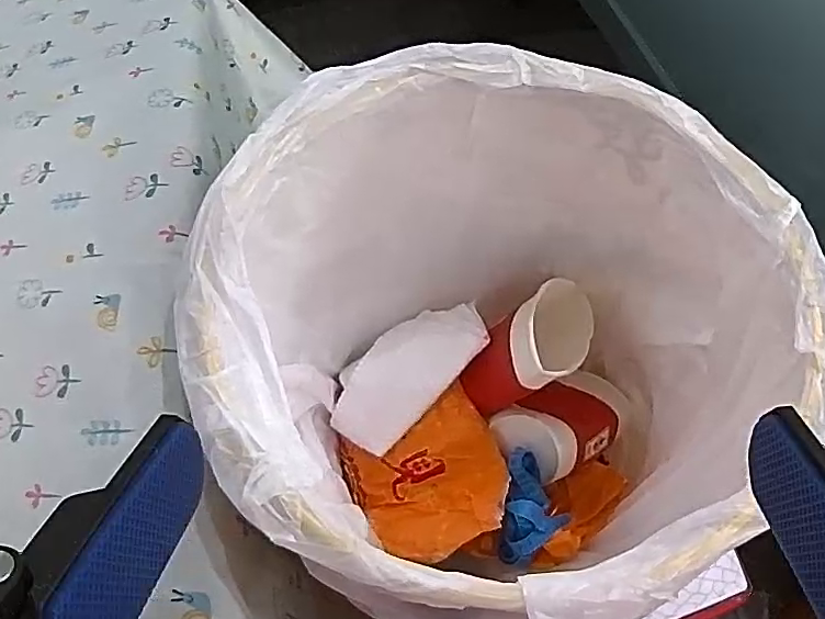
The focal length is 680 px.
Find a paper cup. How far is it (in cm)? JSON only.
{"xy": [538, 345], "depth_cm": 36.3}
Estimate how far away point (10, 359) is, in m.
0.250
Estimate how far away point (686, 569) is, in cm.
18.5
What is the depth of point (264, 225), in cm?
28.2
